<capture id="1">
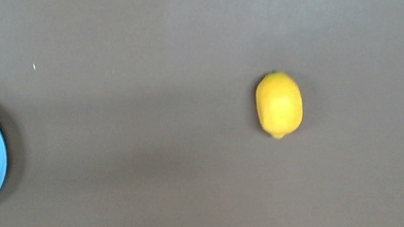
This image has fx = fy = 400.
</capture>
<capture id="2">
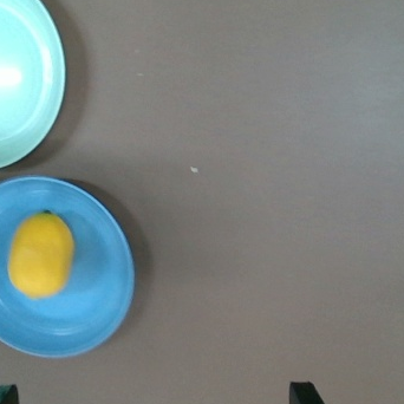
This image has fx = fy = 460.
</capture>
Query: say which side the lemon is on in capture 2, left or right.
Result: left
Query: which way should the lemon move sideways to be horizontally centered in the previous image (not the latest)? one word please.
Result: left
